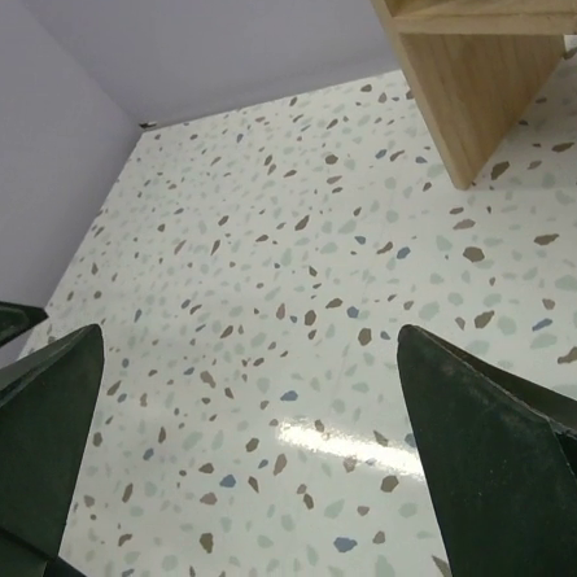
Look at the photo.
> How far off is the shelf board @ (530, 7) from whoever took this picture? Report lengths in centimetres.
~30.6 cm
> gripper to the shelf board @ (530, 7): go left or go right?
Right
